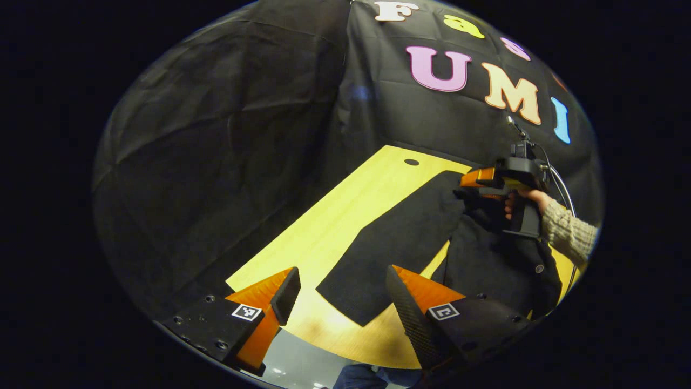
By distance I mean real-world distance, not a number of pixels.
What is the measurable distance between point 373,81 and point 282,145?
0.602 m

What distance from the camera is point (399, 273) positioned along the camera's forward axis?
114 millimetres

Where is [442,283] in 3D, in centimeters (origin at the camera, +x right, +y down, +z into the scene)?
(13.7, 14.0, 18.3)

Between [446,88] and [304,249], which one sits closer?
[304,249]

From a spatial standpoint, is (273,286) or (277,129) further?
(277,129)

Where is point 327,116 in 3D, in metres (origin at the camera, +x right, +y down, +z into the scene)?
(-0.076, -0.389, 0.667)

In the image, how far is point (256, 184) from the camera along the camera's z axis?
1.384ft

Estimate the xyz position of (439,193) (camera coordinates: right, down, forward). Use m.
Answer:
(0.213, -0.006, 0.346)

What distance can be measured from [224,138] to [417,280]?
0.431m

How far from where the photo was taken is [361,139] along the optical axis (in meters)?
0.844

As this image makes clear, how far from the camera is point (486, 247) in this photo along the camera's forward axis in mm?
212

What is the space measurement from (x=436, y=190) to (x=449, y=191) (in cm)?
3.6

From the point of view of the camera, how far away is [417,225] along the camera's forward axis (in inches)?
10.93

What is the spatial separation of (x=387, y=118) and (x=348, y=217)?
662 millimetres

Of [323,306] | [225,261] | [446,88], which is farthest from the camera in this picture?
[446,88]

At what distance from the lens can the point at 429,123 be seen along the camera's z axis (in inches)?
25.28

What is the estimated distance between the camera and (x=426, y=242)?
0.247 m

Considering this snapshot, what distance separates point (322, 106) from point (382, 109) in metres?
0.312

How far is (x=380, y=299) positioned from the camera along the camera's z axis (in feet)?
0.574

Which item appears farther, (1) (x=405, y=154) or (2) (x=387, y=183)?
(1) (x=405, y=154)

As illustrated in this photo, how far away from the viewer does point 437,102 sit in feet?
1.869

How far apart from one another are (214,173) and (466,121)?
0.911m

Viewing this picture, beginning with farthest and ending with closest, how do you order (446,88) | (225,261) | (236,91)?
(446,88)
(225,261)
(236,91)
